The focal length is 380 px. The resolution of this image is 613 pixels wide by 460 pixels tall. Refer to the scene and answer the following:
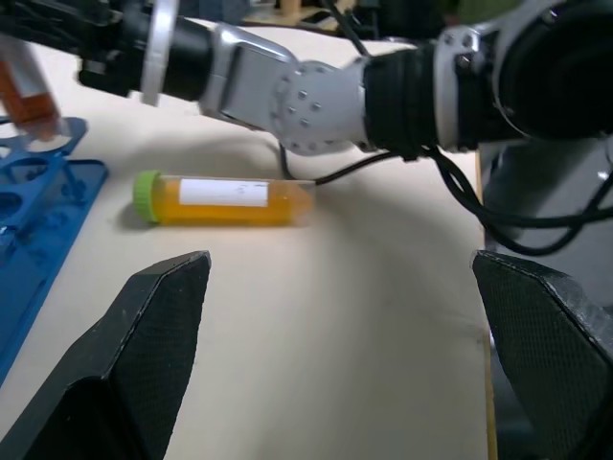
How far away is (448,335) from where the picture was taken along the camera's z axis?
20.1 centimetres

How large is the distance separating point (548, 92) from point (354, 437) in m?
0.170

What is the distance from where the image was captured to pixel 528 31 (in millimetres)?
157

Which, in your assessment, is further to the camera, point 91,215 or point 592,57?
point 91,215

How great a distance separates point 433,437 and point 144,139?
31.1 cm

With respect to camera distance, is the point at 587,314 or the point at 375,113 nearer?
the point at 587,314

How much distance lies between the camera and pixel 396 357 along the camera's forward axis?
0.626 feet

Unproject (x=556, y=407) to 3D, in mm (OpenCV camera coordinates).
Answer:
(44, 31, 66)

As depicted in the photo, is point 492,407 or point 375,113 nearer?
point 492,407

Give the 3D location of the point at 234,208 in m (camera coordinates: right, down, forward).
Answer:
(-0.046, -0.015, 0.243)

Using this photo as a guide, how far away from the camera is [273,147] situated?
326 mm

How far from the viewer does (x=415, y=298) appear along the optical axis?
0.218 meters

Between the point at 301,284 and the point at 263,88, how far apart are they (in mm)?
126

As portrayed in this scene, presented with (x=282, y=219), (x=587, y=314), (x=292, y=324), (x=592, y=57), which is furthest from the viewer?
(x=282, y=219)

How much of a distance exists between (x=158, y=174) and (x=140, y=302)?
198 mm

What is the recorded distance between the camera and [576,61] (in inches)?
5.94

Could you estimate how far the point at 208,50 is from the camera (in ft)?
0.753

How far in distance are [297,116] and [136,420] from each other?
0.201 meters

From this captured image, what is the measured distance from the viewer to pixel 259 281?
225 mm

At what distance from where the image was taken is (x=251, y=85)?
0.241 m

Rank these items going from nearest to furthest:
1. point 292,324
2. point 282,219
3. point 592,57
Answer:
1. point 592,57
2. point 292,324
3. point 282,219

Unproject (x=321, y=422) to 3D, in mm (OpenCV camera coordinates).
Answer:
(7, 85, 168)

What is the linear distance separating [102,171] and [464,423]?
0.947ft
